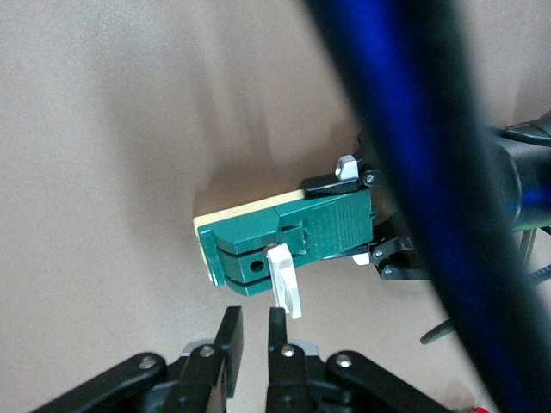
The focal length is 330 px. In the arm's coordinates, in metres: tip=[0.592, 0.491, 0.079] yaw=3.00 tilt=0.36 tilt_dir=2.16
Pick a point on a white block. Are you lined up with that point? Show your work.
White block: at (285, 288)
Where the gripper would land: (241, 281)
Offset right in the picture: about 0.022 m
Offset up in the picture: about 0.001 m
Picture right, in the arm's axes = (cos(yaw), sin(yaw)) = (cos(3.00), sin(3.00)) = (-0.990, 0.141)
Picture up, in the arm's axes = (-sin(yaw), cos(yaw)) = (-0.141, -0.990)
Move = offset right * picture right + offset up * picture up = 0.022 * (-0.990, 0.141) + 0.001 * (-0.141, -0.990) = (-0.022, 0.002) m
Goal = tip + move = (0.592, 0.491) + (-0.022, 0.002) = (0.570, 0.493) m
Distance to move = sqrt((-0.022)^2 + 0.002^2) = 0.022 m
Lined up (within 0.02 m)? 0.022 >= 0.02, so no
